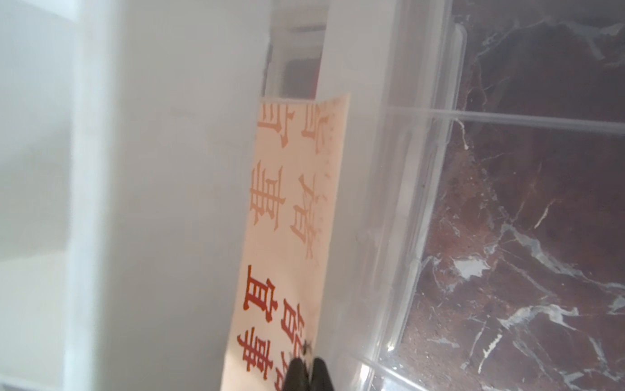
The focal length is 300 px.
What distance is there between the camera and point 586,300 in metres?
0.187

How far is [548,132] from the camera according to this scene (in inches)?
7.64

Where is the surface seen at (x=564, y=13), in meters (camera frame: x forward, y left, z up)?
(0.189, -0.152, 0.103)

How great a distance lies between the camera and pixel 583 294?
0.616 feet

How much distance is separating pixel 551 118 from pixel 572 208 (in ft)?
0.174

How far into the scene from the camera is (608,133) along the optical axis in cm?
18.0

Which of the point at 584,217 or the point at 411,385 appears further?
the point at 411,385

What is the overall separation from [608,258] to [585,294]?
2.3cm

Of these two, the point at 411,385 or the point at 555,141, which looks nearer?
the point at 555,141

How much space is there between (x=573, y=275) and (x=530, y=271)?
0.070 ft

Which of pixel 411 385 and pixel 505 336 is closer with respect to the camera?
pixel 505 336

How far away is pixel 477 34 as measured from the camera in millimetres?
213

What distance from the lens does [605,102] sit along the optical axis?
180 millimetres

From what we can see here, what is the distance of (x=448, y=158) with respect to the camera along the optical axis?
223 mm

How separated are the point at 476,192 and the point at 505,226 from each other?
2.7 centimetres

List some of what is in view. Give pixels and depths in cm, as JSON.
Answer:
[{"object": "drawer", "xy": [410, 225], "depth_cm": 23.8}]

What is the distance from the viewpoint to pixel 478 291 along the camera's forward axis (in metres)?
0.217

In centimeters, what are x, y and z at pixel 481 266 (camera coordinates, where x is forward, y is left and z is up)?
(21.5, -11.7, -4.6)
